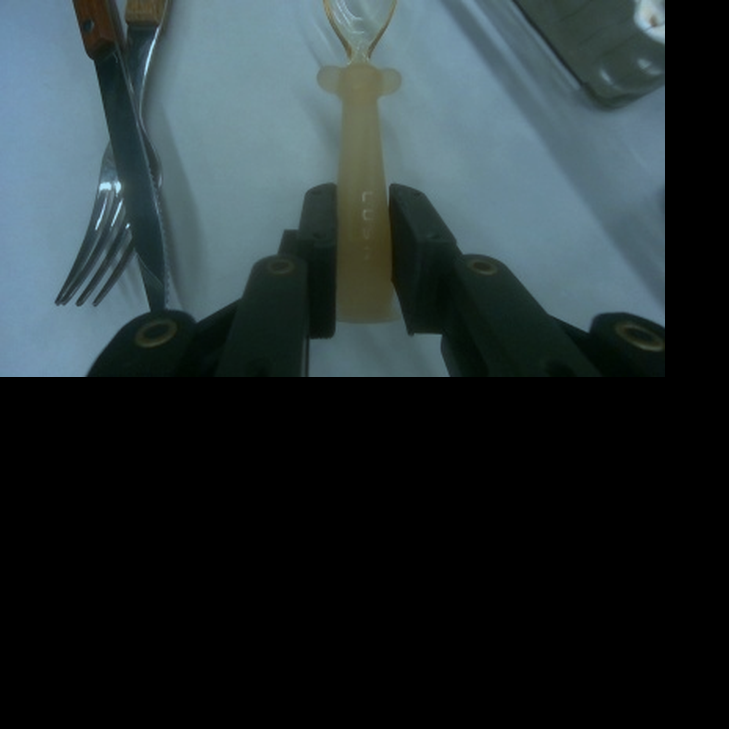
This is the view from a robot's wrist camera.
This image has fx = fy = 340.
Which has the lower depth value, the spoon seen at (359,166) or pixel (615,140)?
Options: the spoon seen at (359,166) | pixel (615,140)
the spoon seen at (359,166)
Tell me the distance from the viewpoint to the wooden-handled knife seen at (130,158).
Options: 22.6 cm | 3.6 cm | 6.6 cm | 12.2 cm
12.2 cm
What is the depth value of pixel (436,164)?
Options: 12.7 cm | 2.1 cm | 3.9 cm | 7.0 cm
12.7 cm
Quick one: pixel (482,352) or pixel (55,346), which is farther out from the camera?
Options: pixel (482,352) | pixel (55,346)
pixel (55,346)
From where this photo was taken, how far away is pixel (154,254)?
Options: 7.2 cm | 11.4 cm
11.4 cm
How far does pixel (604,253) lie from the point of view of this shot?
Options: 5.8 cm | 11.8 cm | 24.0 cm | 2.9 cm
11.8 cm
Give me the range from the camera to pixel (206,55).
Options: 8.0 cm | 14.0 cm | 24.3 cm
14.0 cm
